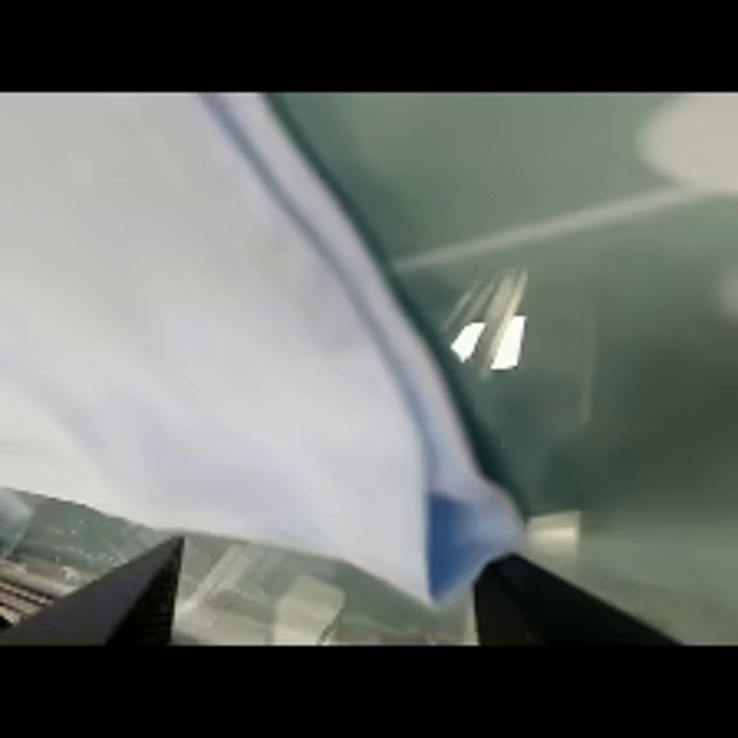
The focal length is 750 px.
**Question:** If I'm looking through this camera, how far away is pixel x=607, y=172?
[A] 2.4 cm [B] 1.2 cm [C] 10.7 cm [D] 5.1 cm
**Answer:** C

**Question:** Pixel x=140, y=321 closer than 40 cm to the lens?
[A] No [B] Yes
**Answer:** B

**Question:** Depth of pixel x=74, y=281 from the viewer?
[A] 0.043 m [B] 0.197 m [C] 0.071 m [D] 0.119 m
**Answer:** B

